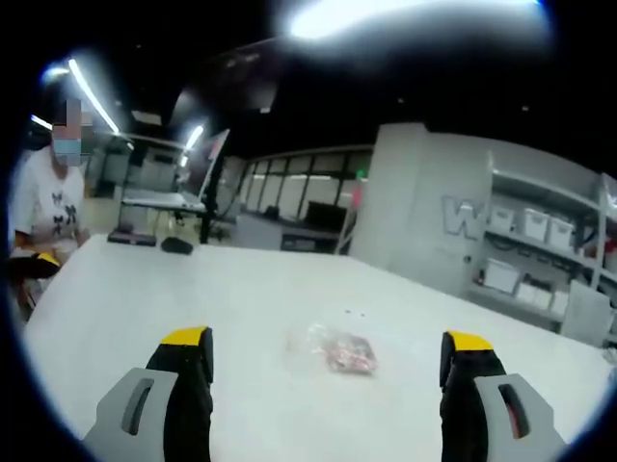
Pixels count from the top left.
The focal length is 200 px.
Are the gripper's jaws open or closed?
Wide open
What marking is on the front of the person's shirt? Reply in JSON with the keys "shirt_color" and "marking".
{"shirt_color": "white", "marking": "dark printed shapes"}
Which is the closer of the two, pixel column 336, row 196 or the white counter @ column 241, row 297?
The white counter @ column 241, row 297
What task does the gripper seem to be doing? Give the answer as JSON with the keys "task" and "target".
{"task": "probably reaching to pick up an item from the table", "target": "small reddish item with clear, shiny material beside it"}
